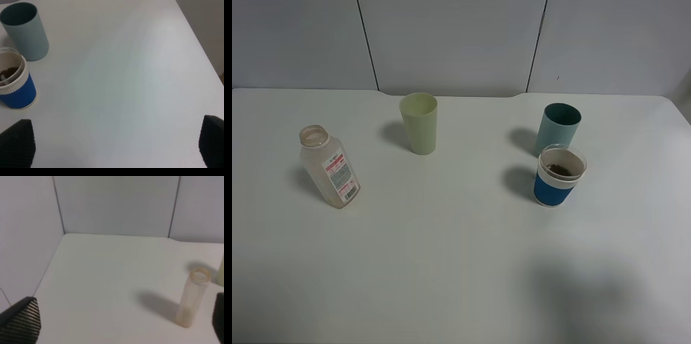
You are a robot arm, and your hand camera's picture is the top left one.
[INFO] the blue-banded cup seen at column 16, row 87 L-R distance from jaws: left: 0.15 meters
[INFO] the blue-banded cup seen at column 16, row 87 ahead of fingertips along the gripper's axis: 0.20 meters
